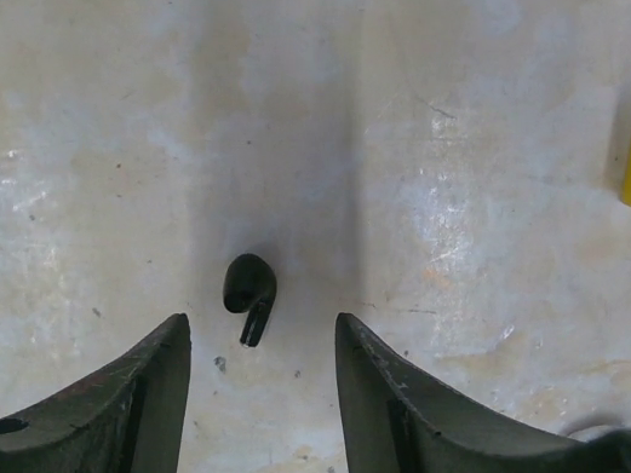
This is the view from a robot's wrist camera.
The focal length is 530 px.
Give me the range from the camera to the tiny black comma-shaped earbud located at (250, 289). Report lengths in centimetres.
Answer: 15.5 cm
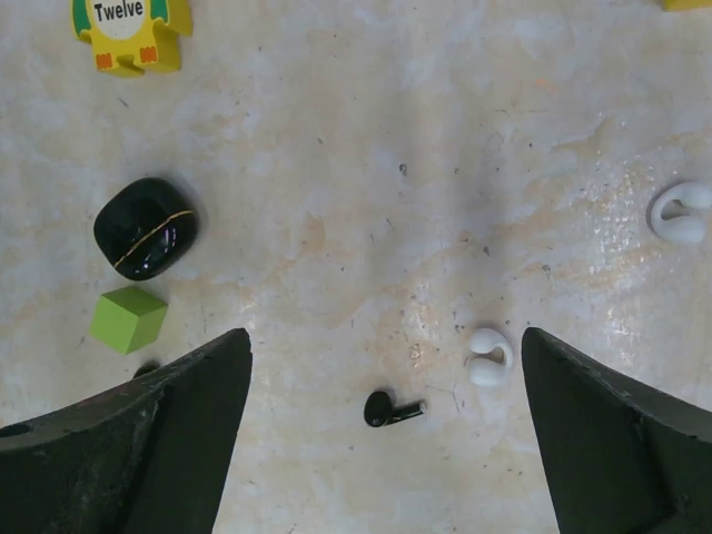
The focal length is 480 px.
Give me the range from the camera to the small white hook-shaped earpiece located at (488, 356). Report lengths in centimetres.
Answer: 23.7 cm
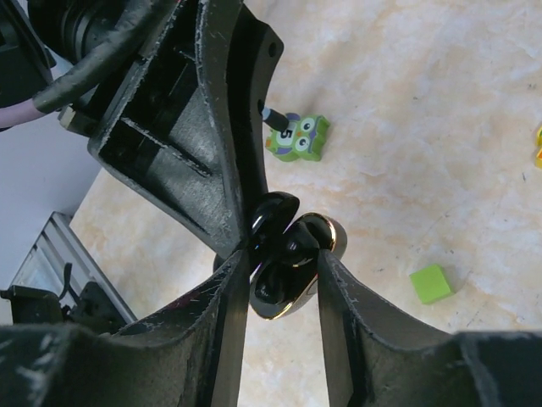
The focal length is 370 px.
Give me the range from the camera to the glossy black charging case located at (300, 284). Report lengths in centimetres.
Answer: 15.7 cm
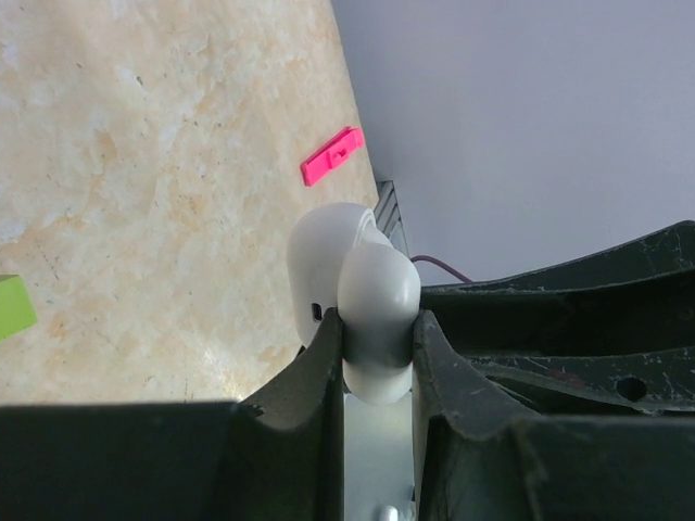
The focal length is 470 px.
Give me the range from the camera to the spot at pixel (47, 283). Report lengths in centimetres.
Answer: 26.8 cm
